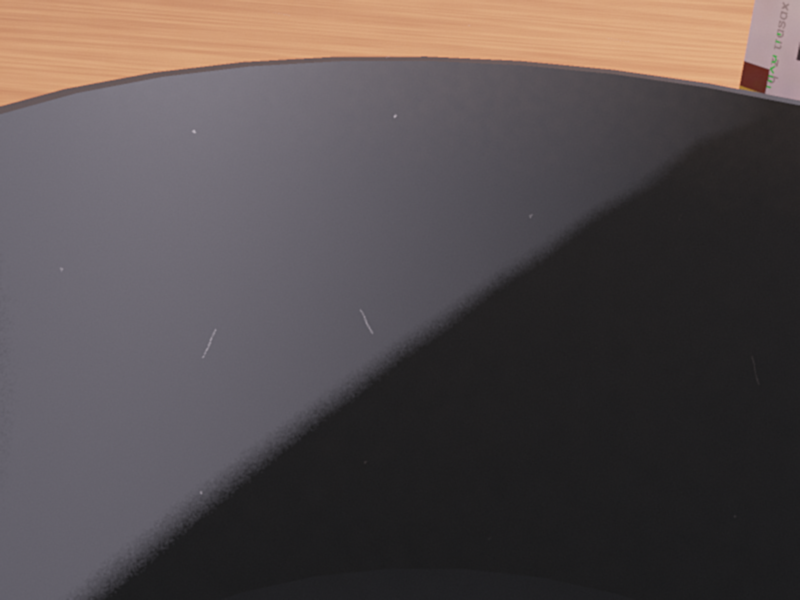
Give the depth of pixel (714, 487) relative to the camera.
0.284m

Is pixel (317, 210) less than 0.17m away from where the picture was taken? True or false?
false

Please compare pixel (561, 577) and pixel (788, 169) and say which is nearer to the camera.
pixel (788, 169)

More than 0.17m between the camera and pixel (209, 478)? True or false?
true

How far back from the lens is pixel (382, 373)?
0.284m

